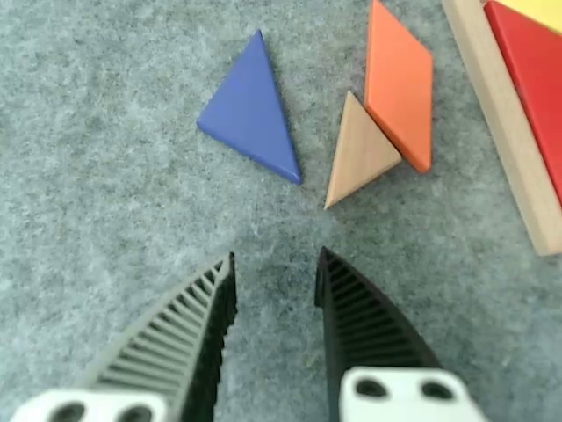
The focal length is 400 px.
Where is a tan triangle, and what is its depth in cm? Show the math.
Location: (365, 153)
Opposite edges: (335, 149), (399, 162)
Size in the image = √((399 − 335)² + (162 − 149)²) = 65 px
True size ≈ 2.5 cm
Distance = focal length × true size ÷ size in the image = 400 × 2.5 ÷ 65 = 15.4 cm
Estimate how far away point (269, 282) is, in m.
0.15
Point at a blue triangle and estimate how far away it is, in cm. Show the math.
Location: (242, 116)
Opposite edges: (200, 128), (281, 106)
Size in the image = √((281 − 200)² + (128 − 106)²) = 84 px
True size ≈ 3.2 cm
Distance = focal length × true size ÷ size in the image = 400 × 3.2 ÷ 84 = 15.2 cm
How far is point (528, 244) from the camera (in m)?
0.16
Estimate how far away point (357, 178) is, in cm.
15.0
